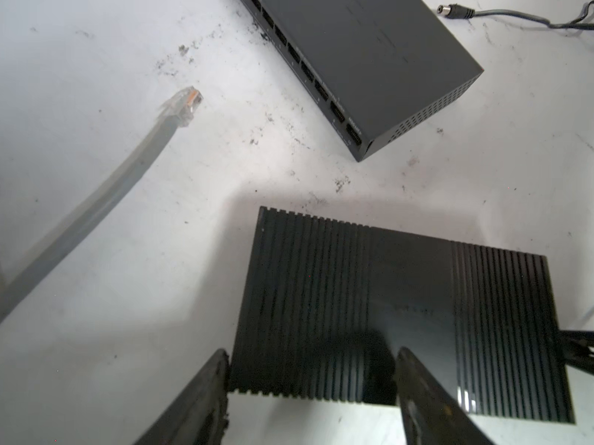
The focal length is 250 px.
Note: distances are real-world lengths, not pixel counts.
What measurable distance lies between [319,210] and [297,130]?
5.0cm

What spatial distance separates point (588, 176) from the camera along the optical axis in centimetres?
17.2

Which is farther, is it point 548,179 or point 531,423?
point 548,179

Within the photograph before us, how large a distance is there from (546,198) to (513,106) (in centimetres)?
7.1

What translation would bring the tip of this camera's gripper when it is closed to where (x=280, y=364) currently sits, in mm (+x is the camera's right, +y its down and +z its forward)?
(-11, 0, -2)

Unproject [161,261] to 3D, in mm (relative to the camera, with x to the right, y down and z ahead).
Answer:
(-64, 17, 124)

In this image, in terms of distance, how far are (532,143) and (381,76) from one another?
0.435 ft

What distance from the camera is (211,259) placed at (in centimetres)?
12.7

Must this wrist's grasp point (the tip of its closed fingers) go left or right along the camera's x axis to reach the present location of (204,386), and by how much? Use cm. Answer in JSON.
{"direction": "left", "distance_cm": 3.2}

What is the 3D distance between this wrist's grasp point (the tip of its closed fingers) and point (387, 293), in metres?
0.040

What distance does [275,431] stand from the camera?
0.110 metres

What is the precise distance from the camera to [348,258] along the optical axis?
108 millimetres

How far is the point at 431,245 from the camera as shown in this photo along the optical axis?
11.2 centimetres

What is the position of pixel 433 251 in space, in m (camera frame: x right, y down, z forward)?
(0.063, 0.012, 0.111)

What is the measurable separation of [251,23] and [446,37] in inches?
5.14

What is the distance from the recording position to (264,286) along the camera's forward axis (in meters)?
0.102

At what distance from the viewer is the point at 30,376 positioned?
0.107 meters

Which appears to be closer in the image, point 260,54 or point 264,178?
point 264,178

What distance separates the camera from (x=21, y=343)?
10.9 centimetres

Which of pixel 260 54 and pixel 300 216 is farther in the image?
pixel 260 54

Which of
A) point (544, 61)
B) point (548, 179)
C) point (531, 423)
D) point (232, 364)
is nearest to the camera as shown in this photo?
point (232, 364)

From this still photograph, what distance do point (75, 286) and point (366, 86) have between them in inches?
6.65

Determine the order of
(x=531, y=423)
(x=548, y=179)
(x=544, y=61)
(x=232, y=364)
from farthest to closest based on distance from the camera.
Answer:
(x=544, y=61), (x=548, y=179), (x=531, y=423), (x=232, y=364)

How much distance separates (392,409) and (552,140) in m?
0.214

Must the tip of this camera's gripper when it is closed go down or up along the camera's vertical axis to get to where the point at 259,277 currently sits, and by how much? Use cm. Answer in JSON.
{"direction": "up", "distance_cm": 2.8}

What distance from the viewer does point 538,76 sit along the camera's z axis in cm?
19.5

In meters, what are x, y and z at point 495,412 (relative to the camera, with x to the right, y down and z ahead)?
(0.078, 0.069, 0.094)
